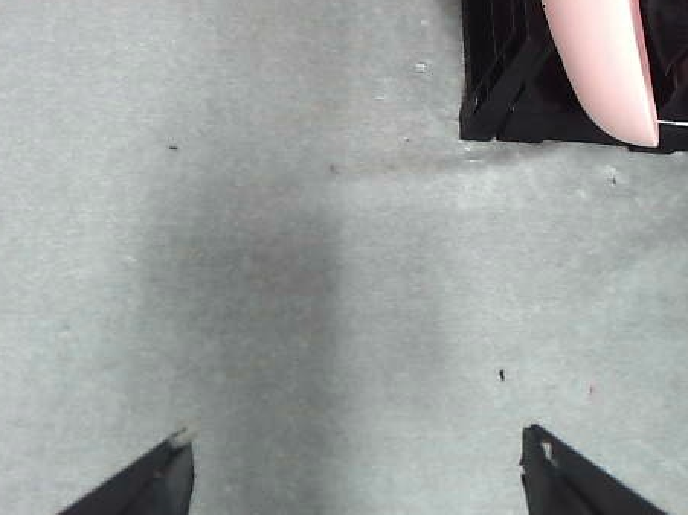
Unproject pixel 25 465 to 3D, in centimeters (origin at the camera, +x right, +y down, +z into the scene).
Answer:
(-12.2, 8.0, 26.6)

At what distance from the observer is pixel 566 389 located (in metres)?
0.311

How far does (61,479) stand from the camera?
26.7 cm

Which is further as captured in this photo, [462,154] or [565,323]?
[462,154]

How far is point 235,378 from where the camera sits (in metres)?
0.289

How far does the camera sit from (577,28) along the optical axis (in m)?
0.225

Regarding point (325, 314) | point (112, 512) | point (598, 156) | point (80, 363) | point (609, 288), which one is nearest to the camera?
point (112, 512)

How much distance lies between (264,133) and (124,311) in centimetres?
10.5

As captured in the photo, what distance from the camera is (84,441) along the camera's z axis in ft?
0.893

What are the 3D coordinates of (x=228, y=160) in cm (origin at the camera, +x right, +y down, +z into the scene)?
(-5.3, -4.4, 32.1)

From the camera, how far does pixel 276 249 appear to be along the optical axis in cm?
31.1

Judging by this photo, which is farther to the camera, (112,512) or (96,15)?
(96,15)

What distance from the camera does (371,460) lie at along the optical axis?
0.287 metres

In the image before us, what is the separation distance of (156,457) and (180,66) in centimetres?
25.8

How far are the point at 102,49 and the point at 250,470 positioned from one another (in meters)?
0.203

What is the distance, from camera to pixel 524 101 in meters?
0.329

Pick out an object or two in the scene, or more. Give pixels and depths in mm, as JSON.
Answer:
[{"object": "pink plate", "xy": [592, 17], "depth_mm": 220}]

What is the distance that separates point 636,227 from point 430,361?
0.130 meters
